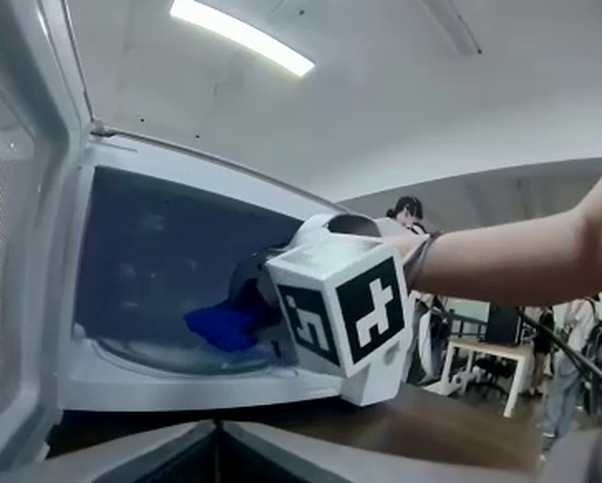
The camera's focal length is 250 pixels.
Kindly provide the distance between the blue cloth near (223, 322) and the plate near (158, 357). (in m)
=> Approximately 0.089 meters.
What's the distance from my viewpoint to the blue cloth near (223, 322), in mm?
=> Estimated at 269 millimeters.
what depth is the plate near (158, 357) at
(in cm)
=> It's roughly 23.3 centimeters from the lens.
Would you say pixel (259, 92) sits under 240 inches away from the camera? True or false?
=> true
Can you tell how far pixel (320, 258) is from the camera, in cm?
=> I'd estimate 16.0 centimeters.
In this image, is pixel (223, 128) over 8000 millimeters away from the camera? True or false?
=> false
